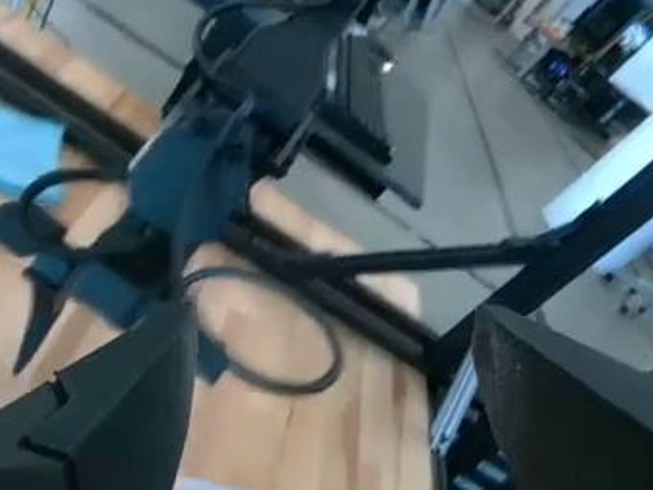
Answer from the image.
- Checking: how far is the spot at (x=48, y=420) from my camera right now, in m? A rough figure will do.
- 0.06 meters.
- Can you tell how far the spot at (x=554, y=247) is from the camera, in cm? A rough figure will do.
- 64 centimeters.
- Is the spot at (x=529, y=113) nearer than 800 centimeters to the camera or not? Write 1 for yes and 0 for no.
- 1
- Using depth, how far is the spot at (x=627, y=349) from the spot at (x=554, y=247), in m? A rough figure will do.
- 3.57 meters.
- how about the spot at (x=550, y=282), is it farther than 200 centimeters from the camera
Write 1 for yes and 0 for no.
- 0
